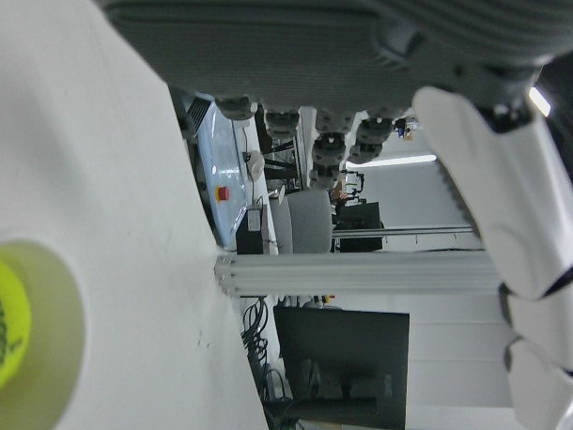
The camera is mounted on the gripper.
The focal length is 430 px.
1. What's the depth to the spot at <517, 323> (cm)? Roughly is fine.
It's roughly 19 cm from the lens.
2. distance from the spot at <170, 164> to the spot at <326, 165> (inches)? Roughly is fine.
roughly 13 in
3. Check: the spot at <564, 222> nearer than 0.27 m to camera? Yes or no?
Yes.
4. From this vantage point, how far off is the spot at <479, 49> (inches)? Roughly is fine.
Maybe 3 in.
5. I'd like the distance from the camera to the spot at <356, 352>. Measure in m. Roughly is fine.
Roughly 1.01 m from the viewpoint.
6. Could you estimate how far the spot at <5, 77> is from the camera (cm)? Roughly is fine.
I'd say 28 cm.
